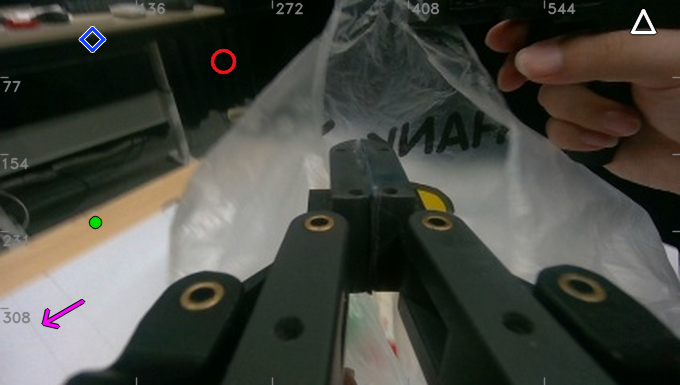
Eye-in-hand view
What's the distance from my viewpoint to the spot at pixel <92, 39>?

0.884 meters.

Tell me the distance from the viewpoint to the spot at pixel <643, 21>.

0.148 meters.

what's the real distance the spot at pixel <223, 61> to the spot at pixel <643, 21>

1.920 meters.

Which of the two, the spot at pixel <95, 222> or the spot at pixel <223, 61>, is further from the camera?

The spot at pixel <223, 61>.

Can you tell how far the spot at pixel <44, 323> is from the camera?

0.293 meters.

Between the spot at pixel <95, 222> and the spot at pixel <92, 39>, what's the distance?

0.722 meters.

